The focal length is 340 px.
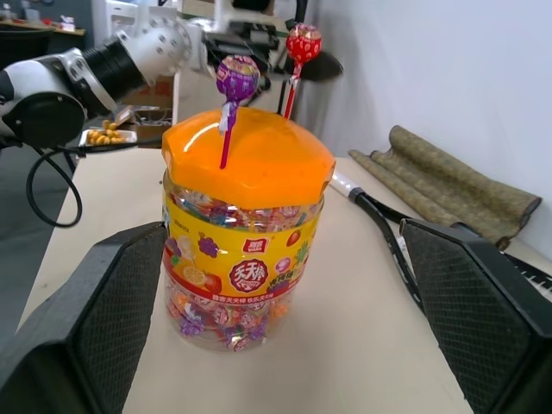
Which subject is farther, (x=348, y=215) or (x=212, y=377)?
(x=348, y=215)

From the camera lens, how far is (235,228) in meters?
0.258

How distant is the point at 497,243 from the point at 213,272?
0.547m

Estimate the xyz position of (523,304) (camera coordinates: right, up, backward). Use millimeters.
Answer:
(45, -17, -59)

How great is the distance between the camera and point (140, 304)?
0.261ft

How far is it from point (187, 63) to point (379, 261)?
0.374 m

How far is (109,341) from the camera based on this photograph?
64 mm

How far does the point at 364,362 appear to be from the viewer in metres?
0.352

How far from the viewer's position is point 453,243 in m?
0.076

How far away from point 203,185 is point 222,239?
0.045 m

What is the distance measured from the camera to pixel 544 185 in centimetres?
60.5

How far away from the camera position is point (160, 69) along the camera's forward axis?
1.185 ft

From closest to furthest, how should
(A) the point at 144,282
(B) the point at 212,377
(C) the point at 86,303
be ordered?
(C) the point at 86,303 → (A) the point at 144,282 → (B) the point at 212,377

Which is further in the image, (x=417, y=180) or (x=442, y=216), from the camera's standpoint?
(x=417, y=180)

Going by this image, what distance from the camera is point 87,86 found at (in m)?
0.333

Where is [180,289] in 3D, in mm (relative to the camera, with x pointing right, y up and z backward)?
(-81, -76, -310)

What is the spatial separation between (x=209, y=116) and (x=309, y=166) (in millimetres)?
96

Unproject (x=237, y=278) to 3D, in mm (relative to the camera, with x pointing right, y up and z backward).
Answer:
(-26, -60, -283)

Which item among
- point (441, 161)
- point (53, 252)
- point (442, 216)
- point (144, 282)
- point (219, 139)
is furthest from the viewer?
point (441, 161)

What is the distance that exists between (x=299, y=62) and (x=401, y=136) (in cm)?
63.5

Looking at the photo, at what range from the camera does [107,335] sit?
0.209ft

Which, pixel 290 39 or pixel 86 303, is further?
pixel 290 39

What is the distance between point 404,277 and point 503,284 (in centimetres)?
43.8
